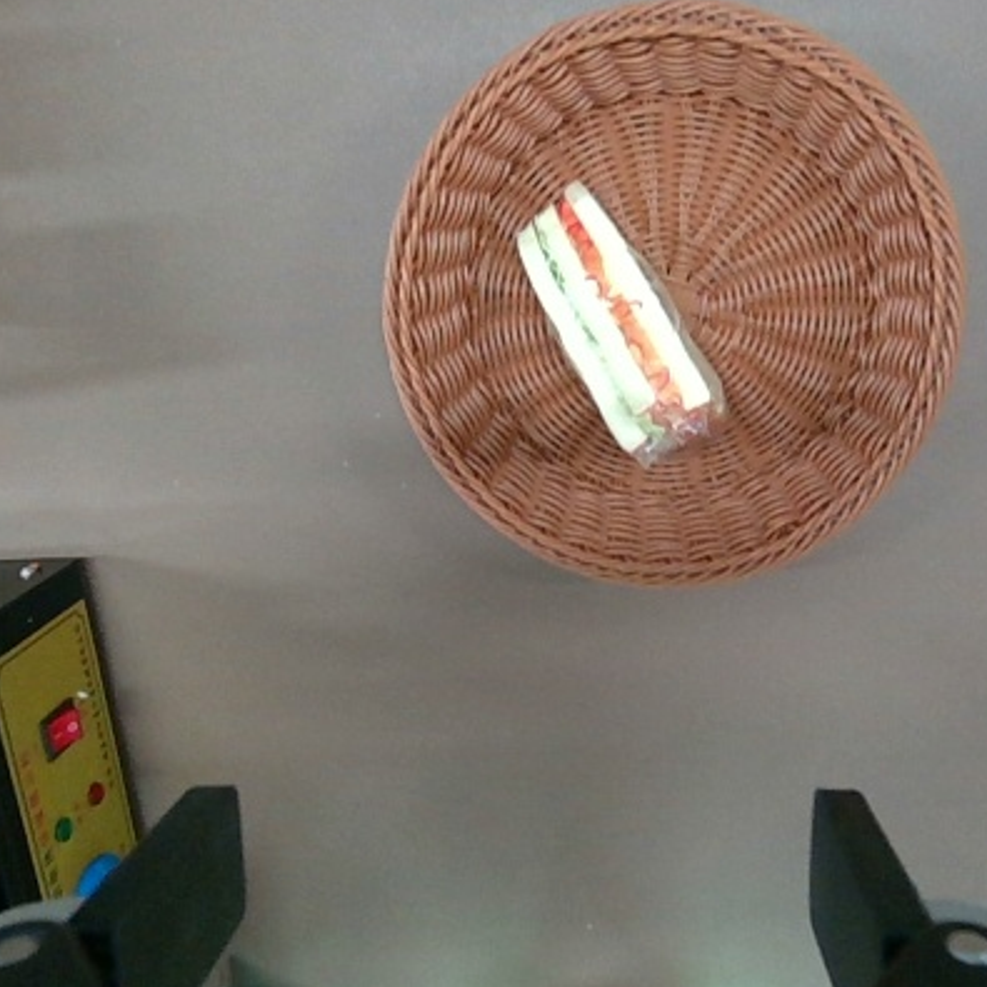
Input: Teleop here, how wide is the basket so I can set the jaws?
Output: It's about 28.8 centimetres across.
Input: What's the length of the vector from the bare brown tabletop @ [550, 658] to the sandwich @ [620, 328]?
Output: About 24.1 centimetres.
Input: What is the depth value of the basket?
Output: I'd say 51.3 centimetres.
